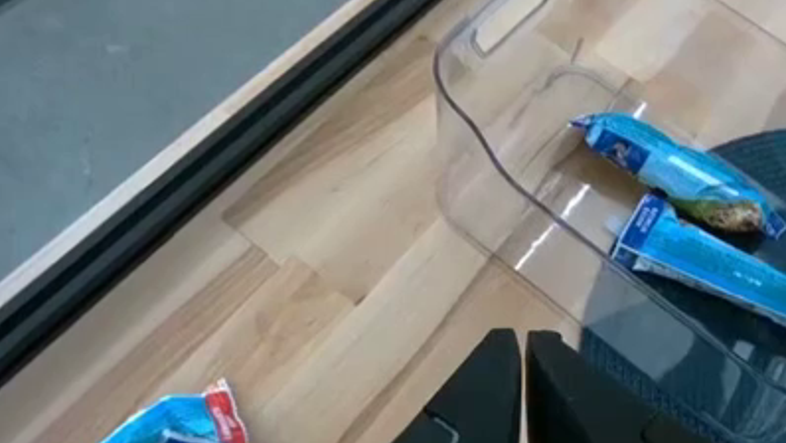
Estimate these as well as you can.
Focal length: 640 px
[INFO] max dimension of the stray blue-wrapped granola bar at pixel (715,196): 117 millimetres
